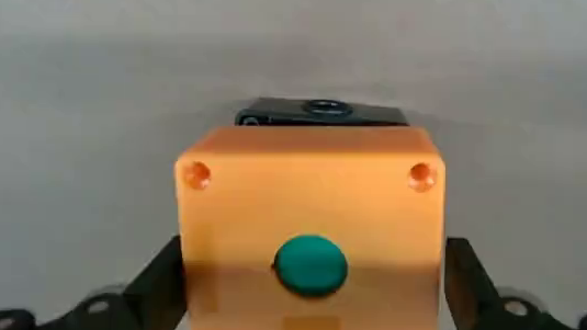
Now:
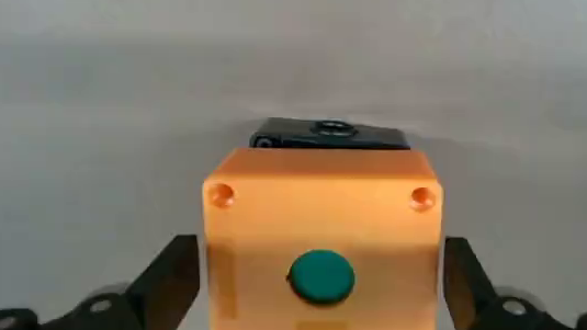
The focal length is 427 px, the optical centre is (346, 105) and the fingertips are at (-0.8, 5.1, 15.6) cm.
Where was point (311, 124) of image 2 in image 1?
[303, 103]
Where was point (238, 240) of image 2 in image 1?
[216, 225]
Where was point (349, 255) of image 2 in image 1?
[340, 241]
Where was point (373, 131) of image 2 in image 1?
[369, 109]
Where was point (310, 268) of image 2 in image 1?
[297, 255]
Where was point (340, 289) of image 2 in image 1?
[332, 280]
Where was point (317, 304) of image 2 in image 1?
[306, 296]
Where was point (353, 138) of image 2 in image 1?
[348, 116]
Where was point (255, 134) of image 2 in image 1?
[241, 112]
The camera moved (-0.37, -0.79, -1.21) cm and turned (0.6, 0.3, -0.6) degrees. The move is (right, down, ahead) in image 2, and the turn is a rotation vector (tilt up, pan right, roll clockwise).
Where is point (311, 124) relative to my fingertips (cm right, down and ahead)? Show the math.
In image 1: (303, 103)
Lens distortion: small
With the camera's turn undone = (303, 103) rotated by (-0.6, -0.3, 0.6) degrees = (301, 107)
Shift in y = 107 - 124 = -17 px
Pixels from centre = 107 - 105 = 2 px
Depth = (focal length * move down - pixels from centre * move ahead) / shift = (427 * (-0.79) - 2 * (-1.21)) / (-17) = (-337.33 - (-2.42)) / (-17) = -334.91 / (-17) = 19.7 cm
Right of the camera = (x - centre x) * depth / focal length = (311 - 346) * 19.7 / 427 = -1.6 cm
Down from the camera = (y - centre y) * depth / focal length = (124 - 105) * 19.7 / 427 = 0.9 cm
From the fingertips = (right, down, depth) - fingertips = (-1.6, 0.9, 19.7) - (-0.8, 5.1, 15.6) = (-0.8, -4.2, 4.1) cm
Is that point where the fingertips would close? no
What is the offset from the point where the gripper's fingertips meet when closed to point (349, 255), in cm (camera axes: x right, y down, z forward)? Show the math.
In image 1: (340, 241)
Lens distortion: small
With the camera's turn undone = (340, 241) rotated by (-0.6, -0.3, 0.6) degrees = (336, 246)
Shift in x = 336 - 349 = -13 px
Pixels from centre = 336 - 346 = -10 px
Depth = (focal length * move right - pixels from centre * move ahead) / shift = (427 * (-0.37) - (-10) * (-1.21)) / (-13) = (-157.99 - 12.1) / (-13) = -170.09 / (-13) = 13.1 cm
Right of the camera = (x - centre x) * depth / focal length = (349 - 346) * 13.1 / 427 = 0.1 cm
Down from the camera = (y - centre y) * depth / focal length = (255 - 105) * 13.1 / 427 = 4.6 cm
From the fingertips = (right, down, depth) - fingertips = (0.1, 4.6, 13.1) - (-0.8, 5.1, 15.6) = (0.9, -0.5, -2.5) cm
Is that point where the fingertips would close? yes
